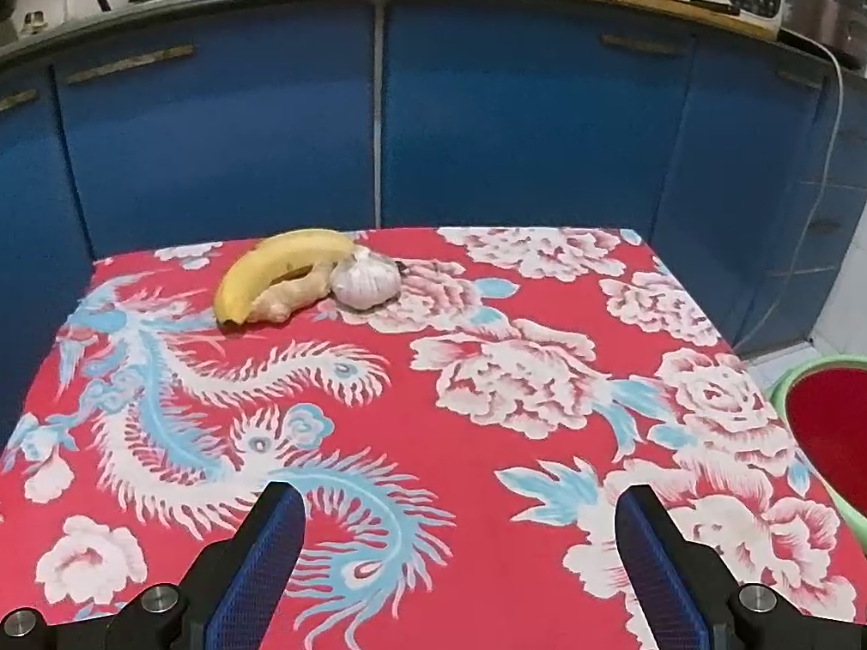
**Is the garlic bulb at (366, 282) too wide for the robot's fingers, which open to 40 millimeters? Reply YES or NO.**
YES.

**In the picture, does the path from the garlic bulb at (366, 282) to the red floral cloth at (477, 435) go down or up?**
Down.

**Using the red floral cloth at (477, 435) as the anchor, say whether the banana at (280, 267) is right or left of it in the image.**
Left.

**What camera-frame translation would place the garlic bulb at (366, 282) exactly where the banana at (280, 267) is (left/right, up/down, forward/back)?**
Left: 79 millimeters, up: 18 millimeters, forward: 27 millimeters.

